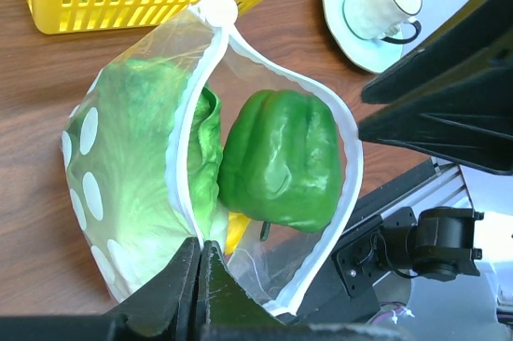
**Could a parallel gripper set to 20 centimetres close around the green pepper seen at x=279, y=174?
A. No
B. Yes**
B

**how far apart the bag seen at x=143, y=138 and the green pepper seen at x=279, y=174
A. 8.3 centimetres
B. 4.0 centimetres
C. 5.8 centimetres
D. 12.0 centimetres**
A

